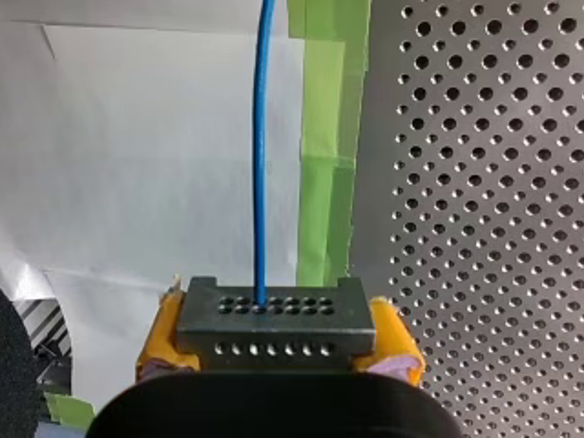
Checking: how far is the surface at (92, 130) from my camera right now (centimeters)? 44.0 centimeters
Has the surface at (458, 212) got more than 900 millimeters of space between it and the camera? no
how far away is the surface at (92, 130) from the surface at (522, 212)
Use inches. 13.1 inches
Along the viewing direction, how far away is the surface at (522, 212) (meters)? 0.390 meters
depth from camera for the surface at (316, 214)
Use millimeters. 425 millimeters
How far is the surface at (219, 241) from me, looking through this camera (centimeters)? 46.7 centimeters
